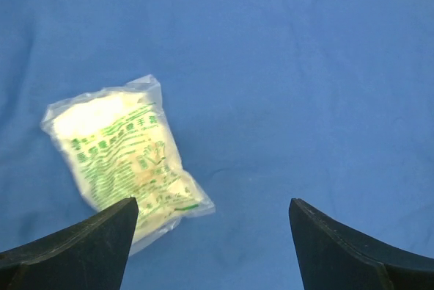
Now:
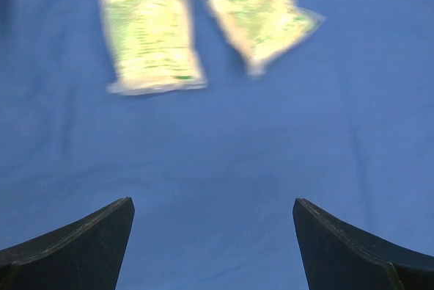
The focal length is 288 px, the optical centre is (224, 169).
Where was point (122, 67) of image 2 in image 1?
hidden
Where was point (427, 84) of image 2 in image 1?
[408, 196]
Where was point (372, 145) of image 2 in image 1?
hidden
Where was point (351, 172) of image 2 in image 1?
out of view
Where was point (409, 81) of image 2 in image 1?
[393, 196]
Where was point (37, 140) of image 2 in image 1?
out of view
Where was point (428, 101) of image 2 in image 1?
[409, 213]
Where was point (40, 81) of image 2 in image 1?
out of view
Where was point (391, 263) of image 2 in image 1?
on the gripper
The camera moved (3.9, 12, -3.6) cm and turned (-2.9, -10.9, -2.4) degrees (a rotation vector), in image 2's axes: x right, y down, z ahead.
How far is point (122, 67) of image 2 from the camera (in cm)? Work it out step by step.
In image 1: hidden, so can't triangulate
Depth ≈ 24.9 cm
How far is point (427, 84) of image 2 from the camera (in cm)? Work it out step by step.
In image 1: (408, 196)
Lens distortion: small
Without the rotation = (408, 196) rotated by (2.9, 10.9, 2.4) degrees = (495, 195)
Parallax in y = 195 - 84 = 111 px
Pixels from centre = 195 - 169 = 26 px
Depth = (focal length * move down - pixels from centre * move ahead) / parallax = (288 * 12 - 26 * (-3.6)) / 111 = (3456 - (-93.6)) / 111 = 3549.6 / 111 = 32.0 cm
